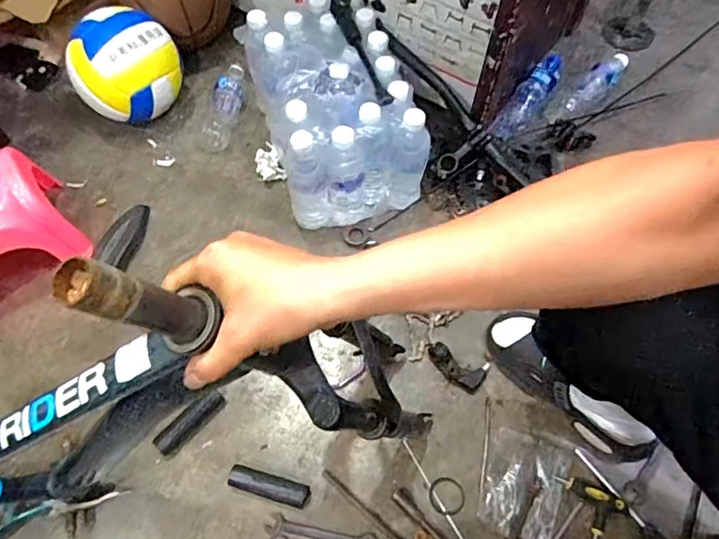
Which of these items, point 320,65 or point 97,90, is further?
point 97,90

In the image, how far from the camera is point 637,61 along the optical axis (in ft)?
3.812

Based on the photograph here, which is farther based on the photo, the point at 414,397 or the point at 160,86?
the point at 160,86

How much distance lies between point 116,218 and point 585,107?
0.947 meters

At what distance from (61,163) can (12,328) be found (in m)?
0.341

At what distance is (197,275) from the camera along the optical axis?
1.132 ft

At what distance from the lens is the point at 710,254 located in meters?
0.291

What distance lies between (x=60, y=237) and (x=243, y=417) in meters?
0.439

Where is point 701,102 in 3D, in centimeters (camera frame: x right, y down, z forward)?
(69.3, -33.9, 108.5)

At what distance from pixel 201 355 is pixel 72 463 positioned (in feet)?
1.650

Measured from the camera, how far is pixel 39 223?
2.726 feet

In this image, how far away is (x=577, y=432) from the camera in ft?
2.601

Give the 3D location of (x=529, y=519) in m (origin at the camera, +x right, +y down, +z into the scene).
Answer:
(0.238, 0.352, 0.735)

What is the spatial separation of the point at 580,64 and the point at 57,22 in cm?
110.1

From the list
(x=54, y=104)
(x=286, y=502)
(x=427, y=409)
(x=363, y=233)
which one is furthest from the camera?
(x=54, y=104)

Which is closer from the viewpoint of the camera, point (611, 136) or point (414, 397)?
point (414, 397)

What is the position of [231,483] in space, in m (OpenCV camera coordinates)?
(-0.185, 0.310, 0.737)

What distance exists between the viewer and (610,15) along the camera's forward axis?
119.5cm

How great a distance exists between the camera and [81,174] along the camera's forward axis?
1.002 metres

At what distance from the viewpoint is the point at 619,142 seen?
1058 millimetres

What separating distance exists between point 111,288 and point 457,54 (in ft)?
2.755

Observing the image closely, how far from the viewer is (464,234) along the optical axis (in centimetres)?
32.7

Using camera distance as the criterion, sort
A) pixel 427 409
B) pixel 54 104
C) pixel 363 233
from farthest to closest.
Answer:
pixel 54 104 → pixel 363 233 → pixel 427 409
